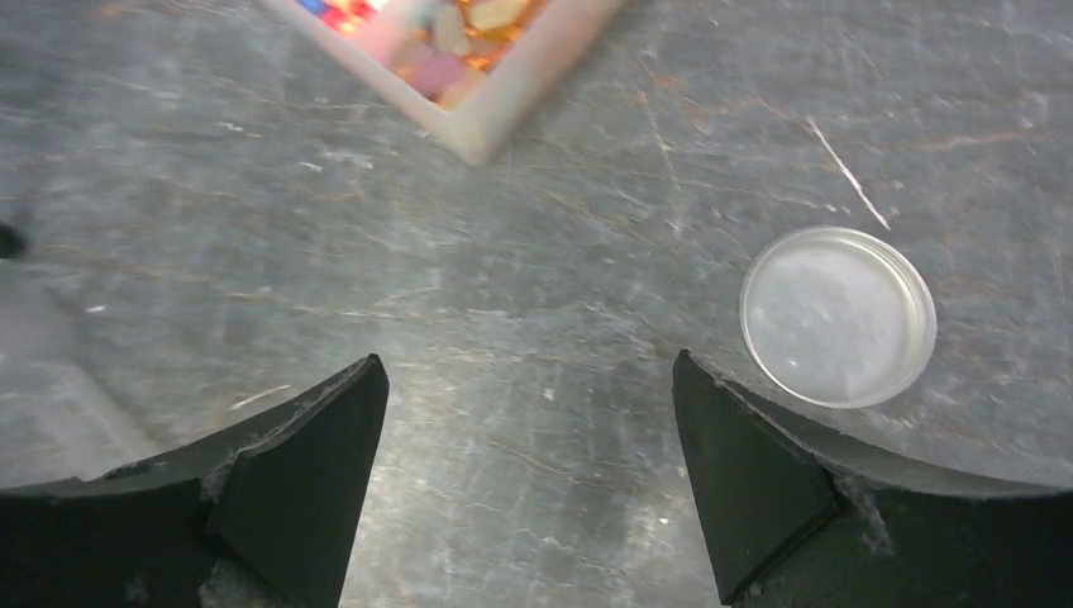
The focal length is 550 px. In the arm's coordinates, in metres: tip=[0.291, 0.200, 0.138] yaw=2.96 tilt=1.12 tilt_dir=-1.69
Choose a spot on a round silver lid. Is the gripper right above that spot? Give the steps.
Round silver lid: at (837, 297)
Going straight down, the gripper lands at: (562, 397)
Offset right in the picture: about 0.134 m
Offset up in the picture: about 0.047 m
Picture right, in the arm's axes = (cos(yaw), sin(yaw)) = (cos(2.96), sin(2.96)) = (-0.984, 0.181)
Picture up, in the arm's axes = (-sin(yaw), cos(yaw)) = (-0.181, -0.984)
Move = offset right * picture right + offset up * picture up = 0.134 * (-0.984, 0.181) + 0.047 * (-0.181, -0.984) = (-0.140, -0.022) m
Goal = tip + move = (0.291, 0.200) + (-0.140, -0.022) = (0.151, 0.178) m
Distance to move = sqrt((-0.140)^2 + (-0.022)^2) = 0.142 m
Lined up (within 0.02 m)? 0.142 >= 0.02, so no
